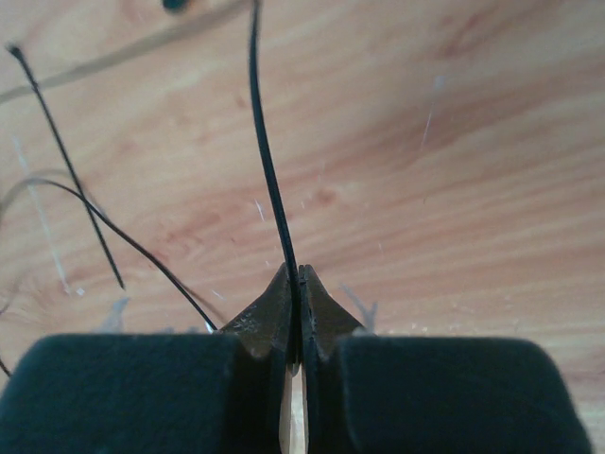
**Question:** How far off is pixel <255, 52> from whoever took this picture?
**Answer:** The depth is 22.7 centimetres.

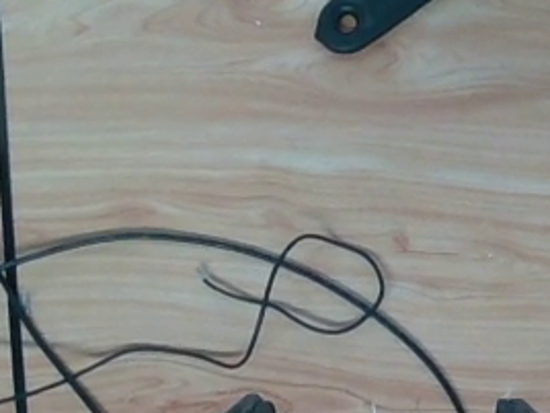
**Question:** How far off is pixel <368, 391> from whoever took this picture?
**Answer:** The depth is 30.1 centimetres.

